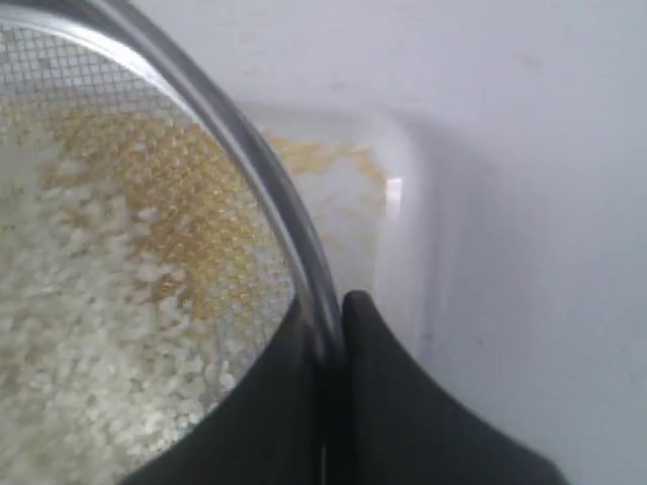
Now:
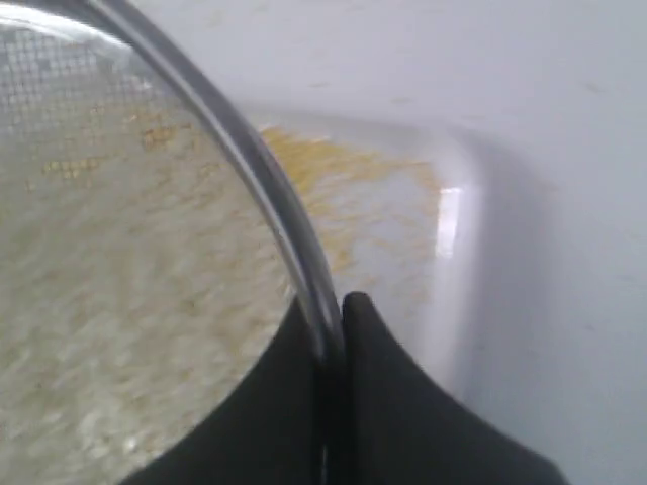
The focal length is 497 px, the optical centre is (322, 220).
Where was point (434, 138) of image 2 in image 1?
[376, 126]
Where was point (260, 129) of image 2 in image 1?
hidden
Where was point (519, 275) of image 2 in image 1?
[463, 263]
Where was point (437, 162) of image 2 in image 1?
[380, 150]
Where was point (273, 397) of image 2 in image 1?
on the gripper
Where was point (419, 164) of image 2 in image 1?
[361, 153]
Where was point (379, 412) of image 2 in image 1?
on the gripper
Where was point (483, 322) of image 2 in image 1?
[430, 313]
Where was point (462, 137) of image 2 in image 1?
[404, 125]
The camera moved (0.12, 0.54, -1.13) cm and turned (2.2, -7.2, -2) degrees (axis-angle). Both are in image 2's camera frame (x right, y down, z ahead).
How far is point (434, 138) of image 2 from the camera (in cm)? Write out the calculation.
Match in image 1: (376, 126)
Lens distortion: small
Corrected for the turn = (376, 126) rotated by (-2.2, 7.2, 2) degrees = (443, 147)
Parallax in x = 443 - 434 = 9 px, too small to triangulate
Estimated depth ≈ 21.5 cm
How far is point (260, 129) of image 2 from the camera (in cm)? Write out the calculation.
Match in image 1: hidden, so can't triangulate
Estimated depth ≈ 22.3 cm
